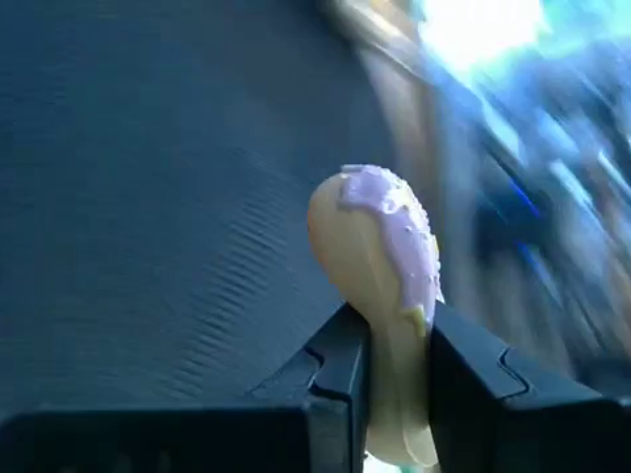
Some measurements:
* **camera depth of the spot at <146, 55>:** 0.216 m
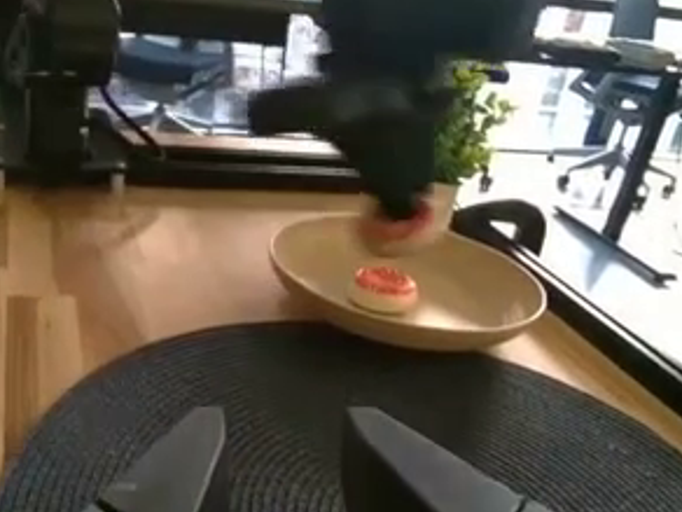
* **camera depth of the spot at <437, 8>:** 0.376 m
